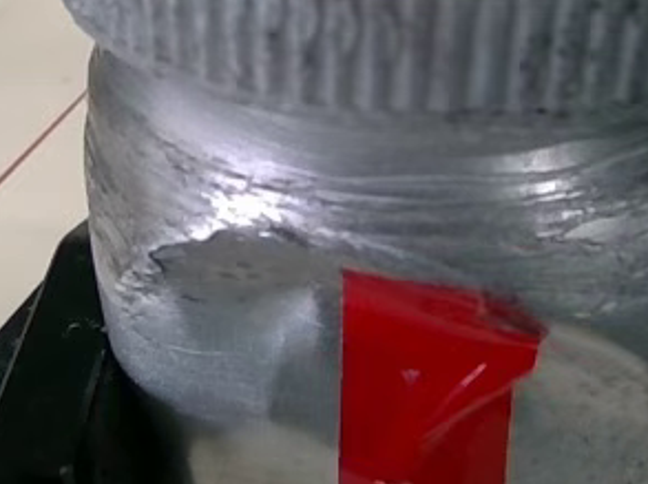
please estimate depth for point x=542, y=376
[cm] Leave out the unit.
=> 5.6
What's the camera's distance to point x=346, y=202 in cm? Leave out the unit.
=> 5.3
I want to know how far the jar near x=430, y=383 is from the camera. [cm] Leave out the unit.
=> 5.6
What's the z-distance of point x=102, y=345 from the camera in cm? Leave out the unit.
=> 6.8
Need depth of point x=85, y=266 from the camera. [cm] Leave out the unit.
=> 7.4
What depth would a depth sensor at the camera report for point x=43, y=321 in cm? Leave out the unit.
=> 7.0
Please report the distance between the lens and point x=244, y=197. [cm] Leave out the unit.
=> 5.5
